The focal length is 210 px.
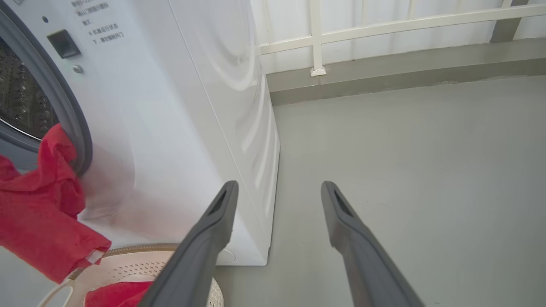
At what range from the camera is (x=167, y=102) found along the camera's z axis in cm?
20.0

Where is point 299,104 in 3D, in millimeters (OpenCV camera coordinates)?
(135, -241, 1007)

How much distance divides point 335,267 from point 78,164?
1.624 ft

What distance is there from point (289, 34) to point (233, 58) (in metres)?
0.747

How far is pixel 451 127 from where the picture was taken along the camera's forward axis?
0.675m

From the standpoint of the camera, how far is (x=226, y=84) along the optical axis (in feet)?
1.012

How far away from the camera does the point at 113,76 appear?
187 millimetres

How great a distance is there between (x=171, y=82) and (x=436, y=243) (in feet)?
1.841

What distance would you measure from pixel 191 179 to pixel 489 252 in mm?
575

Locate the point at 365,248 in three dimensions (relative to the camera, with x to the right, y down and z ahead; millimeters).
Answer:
(30, 30, 65)

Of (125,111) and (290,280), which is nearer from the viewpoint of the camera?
(125,111)

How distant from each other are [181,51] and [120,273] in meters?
0.476

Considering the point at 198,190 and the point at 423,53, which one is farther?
the point at 423,53

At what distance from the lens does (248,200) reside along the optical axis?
0.369 meters

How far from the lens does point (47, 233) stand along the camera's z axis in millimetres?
226

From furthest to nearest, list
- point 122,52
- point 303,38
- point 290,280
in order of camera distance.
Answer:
point 303,38 → point 290,280 → point 122,52

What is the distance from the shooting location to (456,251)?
407 millimetres

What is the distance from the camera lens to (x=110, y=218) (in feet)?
1.174

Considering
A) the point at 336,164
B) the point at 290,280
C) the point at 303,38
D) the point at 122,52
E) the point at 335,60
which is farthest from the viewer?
the point at 335,60

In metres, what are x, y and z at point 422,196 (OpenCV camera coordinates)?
(0.382, 0.106, 0.516)

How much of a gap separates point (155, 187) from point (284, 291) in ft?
1.078

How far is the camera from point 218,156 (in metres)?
0.269

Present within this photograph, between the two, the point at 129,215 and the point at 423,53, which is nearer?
the point at 129,215
